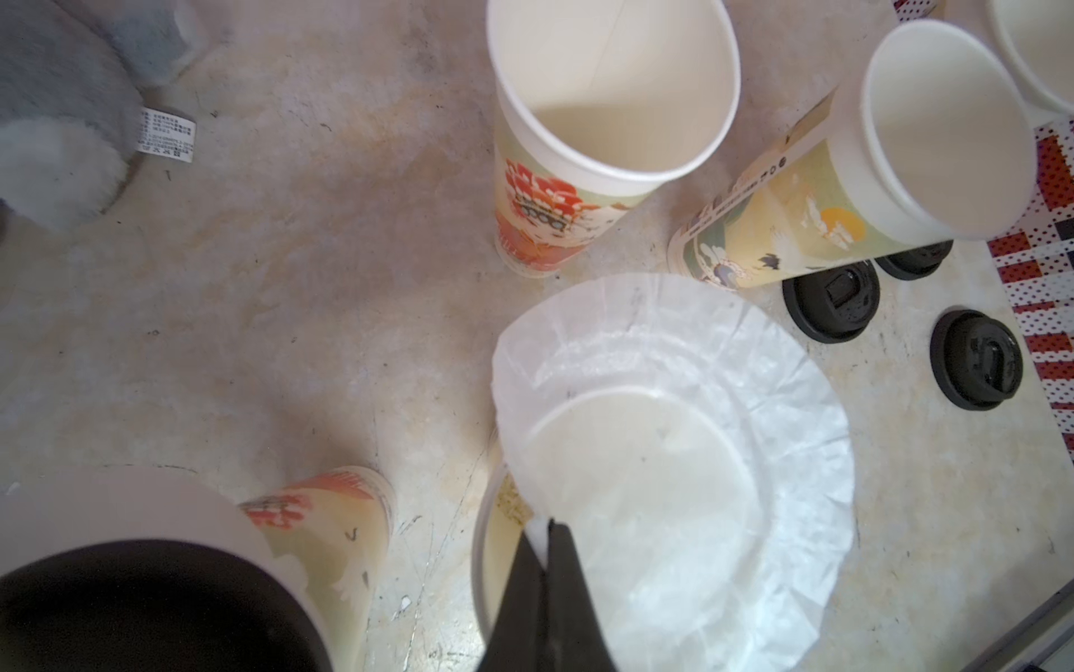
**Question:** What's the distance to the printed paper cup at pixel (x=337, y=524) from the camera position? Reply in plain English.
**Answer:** Estimated at 14.8 centimeters.

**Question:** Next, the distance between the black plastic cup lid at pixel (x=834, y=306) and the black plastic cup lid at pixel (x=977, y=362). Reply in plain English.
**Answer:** Best guess: 15.9 centimeters.

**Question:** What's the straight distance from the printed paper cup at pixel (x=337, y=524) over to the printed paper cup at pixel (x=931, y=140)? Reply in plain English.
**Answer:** Roughly 31.9 centimeters.

